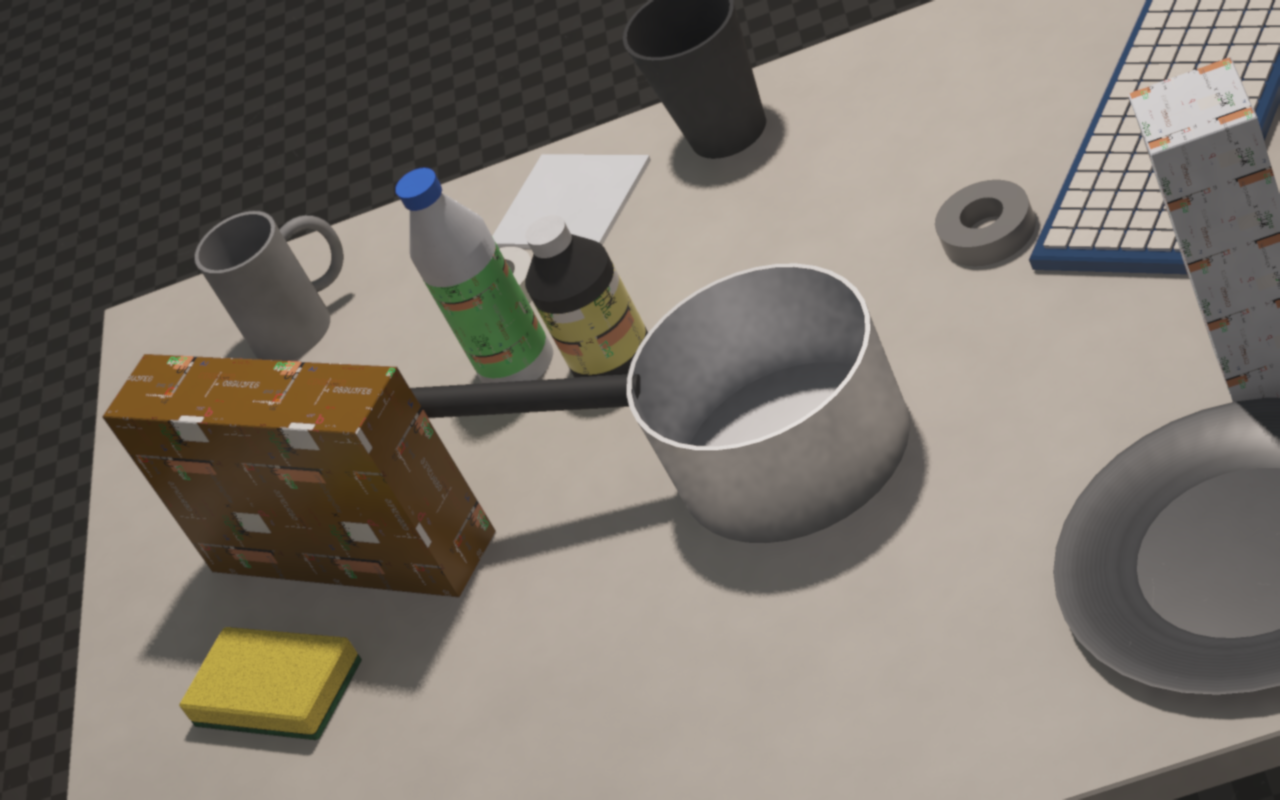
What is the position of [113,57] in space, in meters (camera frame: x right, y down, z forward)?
(-0.737, -0.479, 3.961)

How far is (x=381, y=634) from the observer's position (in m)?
1.949

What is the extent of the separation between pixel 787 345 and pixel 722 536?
6.15 inches

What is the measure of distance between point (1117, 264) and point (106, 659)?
77.0 cm

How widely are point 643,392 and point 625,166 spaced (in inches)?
14.01

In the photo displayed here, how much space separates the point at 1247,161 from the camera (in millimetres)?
1664

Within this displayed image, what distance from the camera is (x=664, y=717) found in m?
1.797

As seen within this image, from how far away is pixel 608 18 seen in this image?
3571 mm

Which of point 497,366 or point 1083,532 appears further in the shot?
point 497,366

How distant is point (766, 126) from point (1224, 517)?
1.956 feet

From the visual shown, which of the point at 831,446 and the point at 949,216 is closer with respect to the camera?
the point at 831,446

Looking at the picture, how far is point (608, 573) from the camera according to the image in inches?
75.12

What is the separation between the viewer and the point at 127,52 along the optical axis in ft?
12.980

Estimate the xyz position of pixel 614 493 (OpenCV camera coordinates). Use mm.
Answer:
(-18, 65, 1961)

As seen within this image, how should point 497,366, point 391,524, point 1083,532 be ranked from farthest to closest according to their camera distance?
point 497,366 > point 391,524 > point 1083,532

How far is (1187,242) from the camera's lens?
170.1 centimetres

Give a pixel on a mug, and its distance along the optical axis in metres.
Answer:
(269,282), 2.160 metres

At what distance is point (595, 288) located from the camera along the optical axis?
198.9cm
